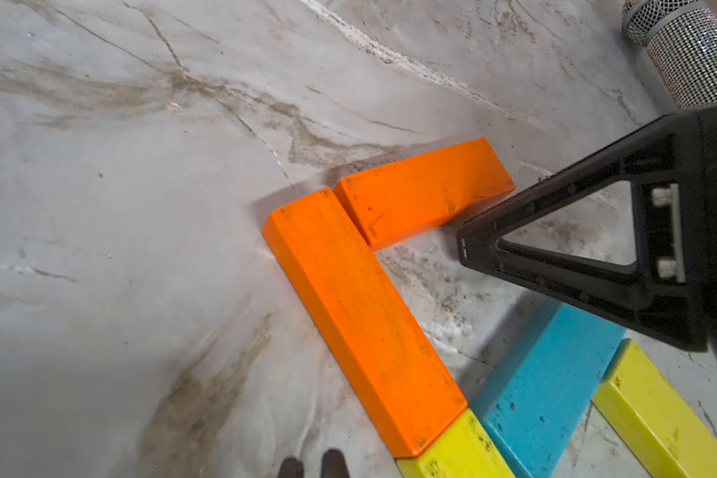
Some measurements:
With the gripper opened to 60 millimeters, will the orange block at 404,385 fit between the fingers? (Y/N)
Y

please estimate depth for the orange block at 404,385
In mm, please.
137 millimeters

